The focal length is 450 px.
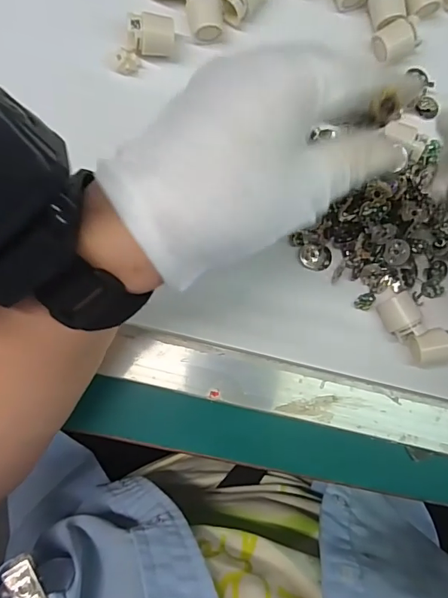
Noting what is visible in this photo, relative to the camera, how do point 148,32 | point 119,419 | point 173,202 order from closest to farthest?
point 173,202 → point 148,32 → point 119,419

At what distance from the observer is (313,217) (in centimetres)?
17.2

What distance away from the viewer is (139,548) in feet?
0.713

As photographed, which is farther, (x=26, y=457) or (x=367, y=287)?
(x=367, y=287)

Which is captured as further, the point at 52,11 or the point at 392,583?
the point at 52,11

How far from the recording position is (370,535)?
11.51 inches

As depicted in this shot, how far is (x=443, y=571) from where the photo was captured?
0.278 m

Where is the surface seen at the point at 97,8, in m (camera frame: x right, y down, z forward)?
(-0.079, -0.182, 0.291)

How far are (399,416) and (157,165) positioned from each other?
0.188m

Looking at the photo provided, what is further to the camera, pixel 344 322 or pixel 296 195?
pixel 344 322

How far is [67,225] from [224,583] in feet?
0.551

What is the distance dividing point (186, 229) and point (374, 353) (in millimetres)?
164

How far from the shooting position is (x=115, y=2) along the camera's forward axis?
0.294 meters

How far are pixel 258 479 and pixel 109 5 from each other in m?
0.351

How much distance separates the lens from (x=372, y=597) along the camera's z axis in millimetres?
208

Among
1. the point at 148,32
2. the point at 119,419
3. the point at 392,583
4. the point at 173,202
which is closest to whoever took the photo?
the point at 173,202

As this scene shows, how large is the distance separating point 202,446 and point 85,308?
0.826ft

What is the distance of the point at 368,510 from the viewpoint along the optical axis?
32.3 centimetres

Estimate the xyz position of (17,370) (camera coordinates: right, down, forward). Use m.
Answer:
(-0.080, 0.028, 0.178)

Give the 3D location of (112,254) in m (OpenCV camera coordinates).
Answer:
(-0.039, -0.015, 0.159)

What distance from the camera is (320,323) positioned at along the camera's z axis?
27.4cm

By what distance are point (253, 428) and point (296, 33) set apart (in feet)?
0.999

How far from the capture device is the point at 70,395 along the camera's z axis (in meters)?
0.217
